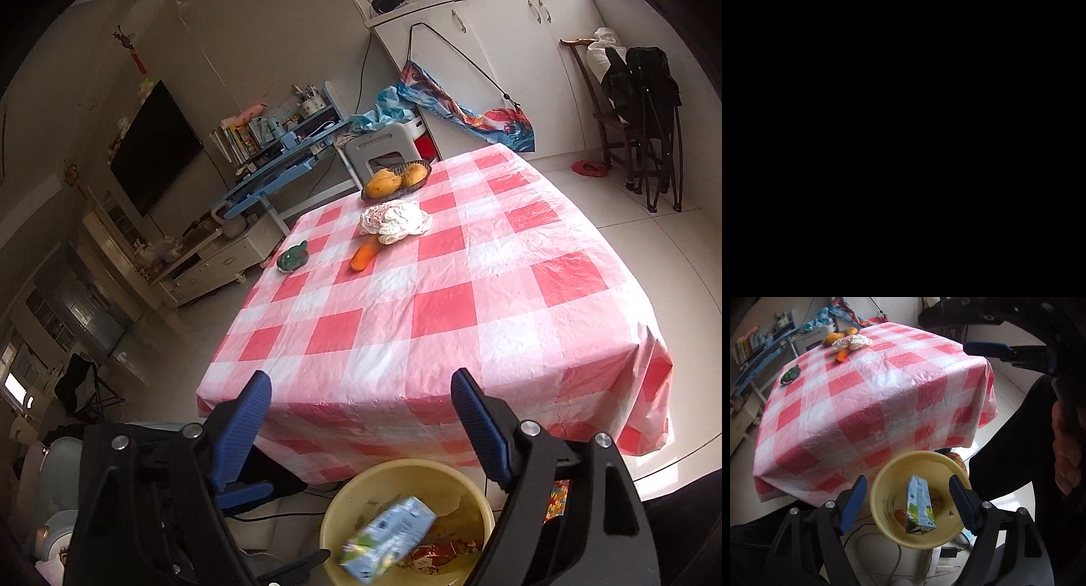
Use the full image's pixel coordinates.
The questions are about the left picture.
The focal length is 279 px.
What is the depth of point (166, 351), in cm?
184.9
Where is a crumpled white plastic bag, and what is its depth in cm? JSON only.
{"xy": [397, 223], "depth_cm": 31.9}
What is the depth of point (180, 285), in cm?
208.2
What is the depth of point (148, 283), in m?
2.21
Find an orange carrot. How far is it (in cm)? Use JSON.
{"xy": [363, 255], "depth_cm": 34.0}
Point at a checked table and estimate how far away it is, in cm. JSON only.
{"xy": [451, 293], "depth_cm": 23.6}
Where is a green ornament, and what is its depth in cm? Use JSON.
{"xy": [294, 257], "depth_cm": 42.3}
